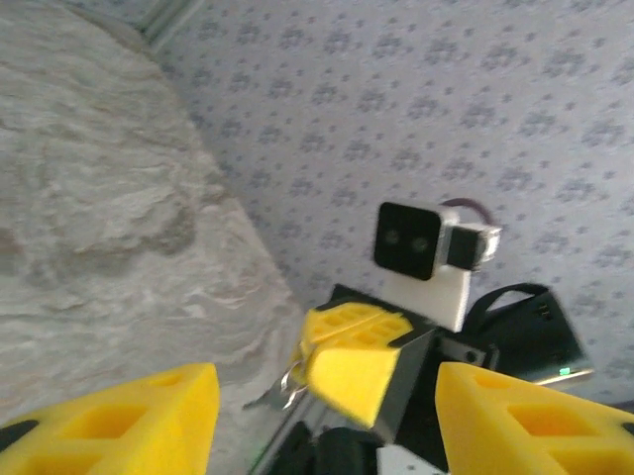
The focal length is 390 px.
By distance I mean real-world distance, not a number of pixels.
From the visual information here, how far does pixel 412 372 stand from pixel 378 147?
1.779 ft

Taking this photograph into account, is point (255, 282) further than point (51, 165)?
Yes

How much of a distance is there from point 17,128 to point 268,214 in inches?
16.80

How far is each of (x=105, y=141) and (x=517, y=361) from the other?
0.55 m

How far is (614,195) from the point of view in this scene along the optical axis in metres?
0.57

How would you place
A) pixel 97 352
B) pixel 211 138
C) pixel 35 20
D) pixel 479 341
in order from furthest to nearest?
pixel 211 138 > pixel 35 20 > pixel 97 352 > pixel 479 341

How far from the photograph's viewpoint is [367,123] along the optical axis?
67.3cm

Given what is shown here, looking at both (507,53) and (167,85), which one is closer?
(507,53)

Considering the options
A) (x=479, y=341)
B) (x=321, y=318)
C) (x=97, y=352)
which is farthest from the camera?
(x=97, y=352)

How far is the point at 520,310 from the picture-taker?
0.843 feet

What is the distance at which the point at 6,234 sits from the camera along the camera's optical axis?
1.226 feet

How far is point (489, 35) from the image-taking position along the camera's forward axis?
0.58 m

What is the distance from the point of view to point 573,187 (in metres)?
0.58

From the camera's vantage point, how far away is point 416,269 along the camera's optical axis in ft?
0.73

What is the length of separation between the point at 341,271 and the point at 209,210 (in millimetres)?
271

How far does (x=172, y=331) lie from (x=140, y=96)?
399 mm

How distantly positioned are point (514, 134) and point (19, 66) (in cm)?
68.3

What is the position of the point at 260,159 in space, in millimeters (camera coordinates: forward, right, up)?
(761, -121, 153)

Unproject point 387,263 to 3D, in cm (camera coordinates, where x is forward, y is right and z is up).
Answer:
(23.3, 3.9, -1.5)

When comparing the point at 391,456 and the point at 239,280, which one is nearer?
the point at 391,456

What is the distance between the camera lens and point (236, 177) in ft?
2.58

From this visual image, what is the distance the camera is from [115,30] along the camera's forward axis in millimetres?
663

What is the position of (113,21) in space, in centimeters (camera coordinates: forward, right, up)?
(67.0, -36.4, 37.9)
